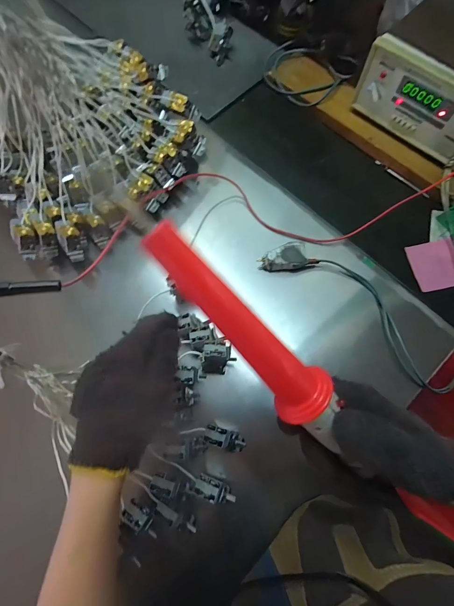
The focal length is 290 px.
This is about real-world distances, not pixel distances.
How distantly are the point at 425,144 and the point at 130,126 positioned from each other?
528 mm

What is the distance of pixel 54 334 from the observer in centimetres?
54.7

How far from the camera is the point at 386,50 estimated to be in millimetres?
453

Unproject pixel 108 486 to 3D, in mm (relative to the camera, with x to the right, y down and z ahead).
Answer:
(-111, 171, 270)

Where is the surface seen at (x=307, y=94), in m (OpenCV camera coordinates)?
(0.163, -0.421, 0.584)

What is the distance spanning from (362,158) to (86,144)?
52.3 cm

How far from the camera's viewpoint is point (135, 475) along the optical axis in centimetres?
36.2

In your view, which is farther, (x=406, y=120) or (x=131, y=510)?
(x=406, y=120)

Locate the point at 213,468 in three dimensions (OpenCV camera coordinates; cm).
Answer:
(-2.0, 24.4, 42.6)

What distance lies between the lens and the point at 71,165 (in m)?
0.514

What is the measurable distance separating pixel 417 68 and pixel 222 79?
1.268 ft

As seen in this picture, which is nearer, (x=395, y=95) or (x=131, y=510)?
(x=131, y=510)

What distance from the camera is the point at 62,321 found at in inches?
21.52

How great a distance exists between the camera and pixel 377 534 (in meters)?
0.261

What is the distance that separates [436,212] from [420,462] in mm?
494

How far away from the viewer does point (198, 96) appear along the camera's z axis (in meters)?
0.633

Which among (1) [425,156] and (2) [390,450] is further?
(1) [425,156]

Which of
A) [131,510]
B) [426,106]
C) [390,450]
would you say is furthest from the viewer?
[426,106]

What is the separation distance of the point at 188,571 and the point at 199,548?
0.086 ft

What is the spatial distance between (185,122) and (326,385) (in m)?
0.529

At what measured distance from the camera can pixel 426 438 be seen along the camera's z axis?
0.212m

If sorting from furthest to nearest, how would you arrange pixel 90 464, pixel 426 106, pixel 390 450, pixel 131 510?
pixel 426 106, pixel 131 510, pixel 90 464, pixel 390 450

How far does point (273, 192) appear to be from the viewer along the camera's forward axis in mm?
569
